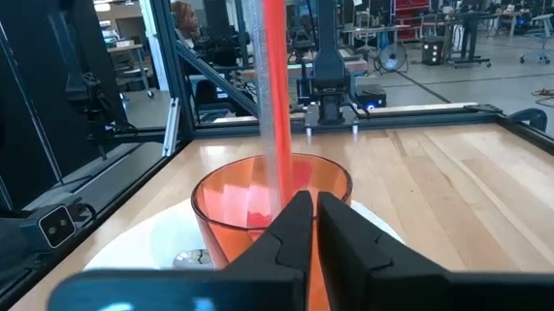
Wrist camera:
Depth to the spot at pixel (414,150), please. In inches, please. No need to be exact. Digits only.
23
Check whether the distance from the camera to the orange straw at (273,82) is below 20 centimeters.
Yes.
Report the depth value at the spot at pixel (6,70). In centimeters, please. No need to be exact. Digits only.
199
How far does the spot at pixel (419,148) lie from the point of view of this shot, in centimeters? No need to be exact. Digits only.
60
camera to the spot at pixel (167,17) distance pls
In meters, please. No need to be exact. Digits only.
0.71
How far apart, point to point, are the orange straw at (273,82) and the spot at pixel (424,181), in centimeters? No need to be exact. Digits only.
46
